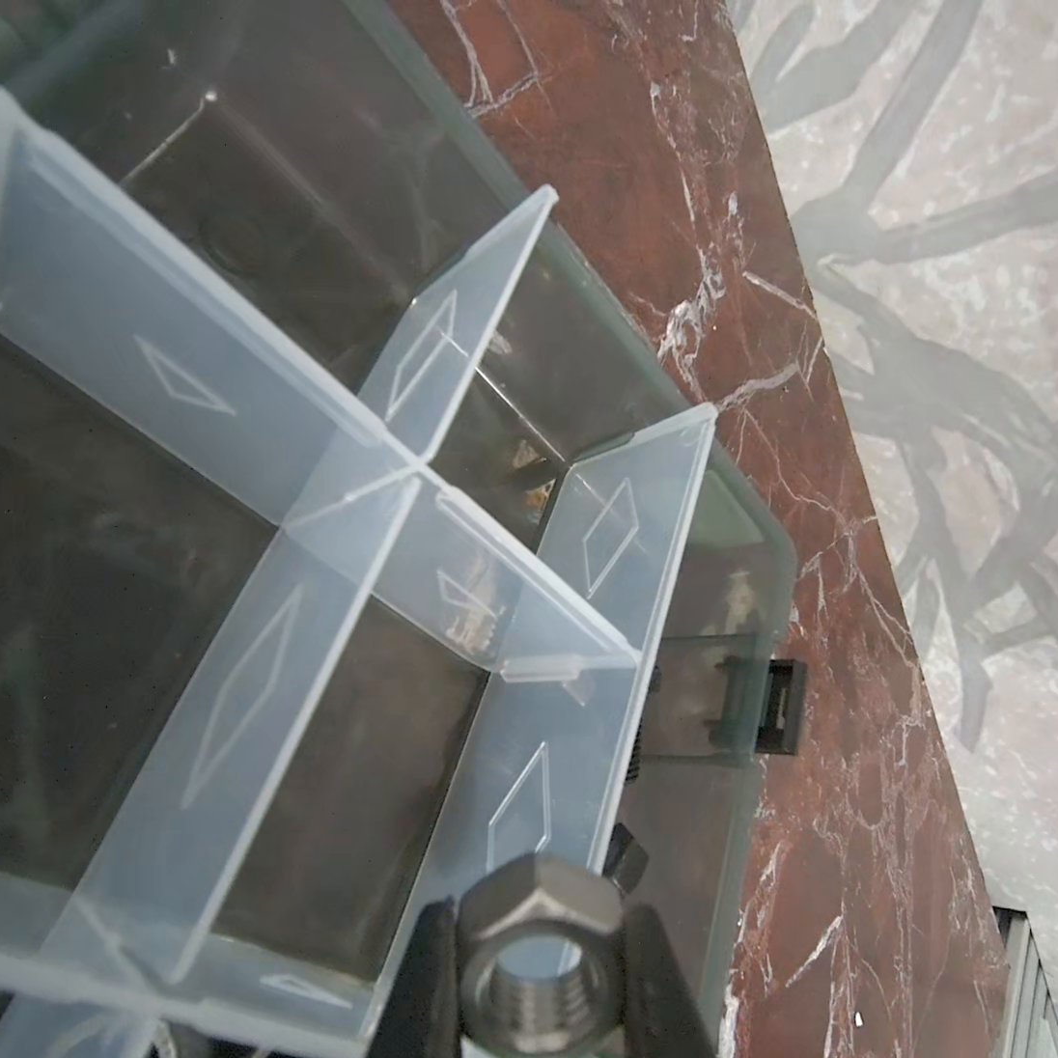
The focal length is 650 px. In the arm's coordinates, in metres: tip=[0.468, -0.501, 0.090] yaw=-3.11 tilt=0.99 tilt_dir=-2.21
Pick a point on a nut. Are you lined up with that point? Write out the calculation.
Nut: at (532, 1019)
Going straight down, the gripper lands at: (340, 886)
Error right in the image ~ -0.009 m, ignoring height (the point only appears right of the landing spot because of the viewpoint)
Error up in the image ~ -0.005 m
Image right, in the arm's axes = (cos(yaw), sin(yaw)) = (cos(-3.11), sin(-3.11)) = (-1.000, -0.032)
Image up, in the arm's axes = (-sin(yaw), cos(yaw)) = (0.032, -1.000)
Move = error right * image right + error up * image up = -0.009 * (-1.000, -0.032) + (-0.005) * (0.032, -1.000) = (0.009, 0.005) m
New position = tip + move = (0.468, -0.501) + (0.009, 0.005) = (0.477, -0.496) m
Length of the move = sqrt(0.009**2 + 0.005**2) = 0.010 m
Lined up (within 0.02 m)? 0.010 < 0.02, so yes
